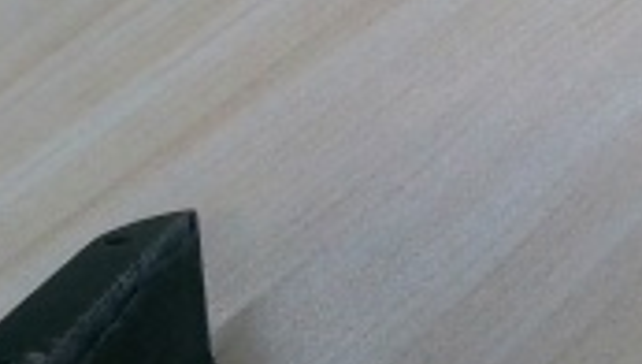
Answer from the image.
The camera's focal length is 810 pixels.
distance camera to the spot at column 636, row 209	4.5 in
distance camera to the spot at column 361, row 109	5.1 in
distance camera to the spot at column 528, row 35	5.2 in
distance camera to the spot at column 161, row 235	3.5 in
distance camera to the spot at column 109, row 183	5.1 in
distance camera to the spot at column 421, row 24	5.3 in
